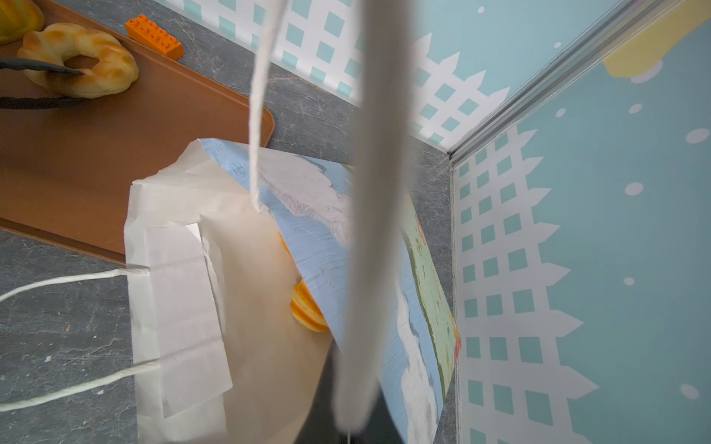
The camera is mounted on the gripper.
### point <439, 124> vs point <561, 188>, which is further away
point <439, 124>

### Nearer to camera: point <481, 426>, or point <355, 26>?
point <481, 426>

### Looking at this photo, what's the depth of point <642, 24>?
13.0 inches

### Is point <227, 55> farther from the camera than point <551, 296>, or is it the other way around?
point <227, 55>

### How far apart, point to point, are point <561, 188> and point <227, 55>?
22.3 inches

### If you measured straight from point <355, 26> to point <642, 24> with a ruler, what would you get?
15.7 inches

